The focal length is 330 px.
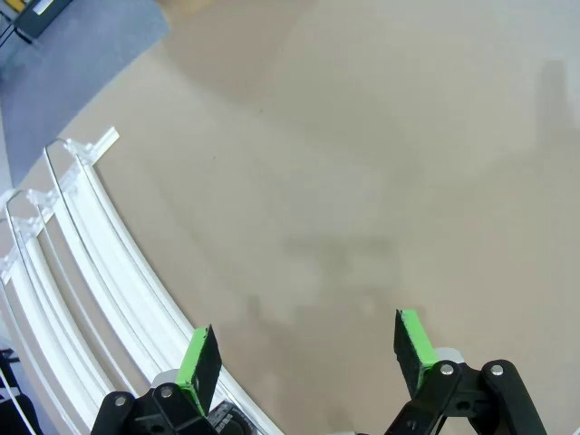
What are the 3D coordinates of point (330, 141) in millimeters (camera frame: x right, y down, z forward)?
(27, -75, 255)

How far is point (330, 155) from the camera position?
0.25 meters

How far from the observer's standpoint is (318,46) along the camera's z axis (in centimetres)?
26.8

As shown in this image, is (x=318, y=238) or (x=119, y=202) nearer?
(x=318, y=238)

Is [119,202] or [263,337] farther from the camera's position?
[119,202]

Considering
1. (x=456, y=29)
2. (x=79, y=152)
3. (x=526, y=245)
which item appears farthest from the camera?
(x=79, y=152)

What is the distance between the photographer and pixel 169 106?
0.28 metres

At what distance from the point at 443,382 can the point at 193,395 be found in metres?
0.08

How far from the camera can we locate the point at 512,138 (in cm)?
23.5

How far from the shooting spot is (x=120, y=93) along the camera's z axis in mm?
291

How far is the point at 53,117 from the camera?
1.32 m

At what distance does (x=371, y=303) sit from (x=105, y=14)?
6.935 feet

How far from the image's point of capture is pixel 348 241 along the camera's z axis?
0.24m

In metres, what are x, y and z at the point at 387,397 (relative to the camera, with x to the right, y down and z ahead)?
(0.070, 0.126, 0.226)

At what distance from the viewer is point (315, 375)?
0.772 feet

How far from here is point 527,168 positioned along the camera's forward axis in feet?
0.76

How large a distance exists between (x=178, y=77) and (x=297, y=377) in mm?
294

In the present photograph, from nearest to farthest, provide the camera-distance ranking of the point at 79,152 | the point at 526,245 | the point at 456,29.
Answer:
the point at 526,245 → the point at 456,29 → the point at 79,152

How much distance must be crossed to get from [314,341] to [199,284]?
102 millimetres

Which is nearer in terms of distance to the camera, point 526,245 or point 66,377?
point 526,245

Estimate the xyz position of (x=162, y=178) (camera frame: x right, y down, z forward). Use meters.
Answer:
(-0.119, -0.050, 0.271)

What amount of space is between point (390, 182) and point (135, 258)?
0.22 meters

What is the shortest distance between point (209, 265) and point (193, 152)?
0.327 feet
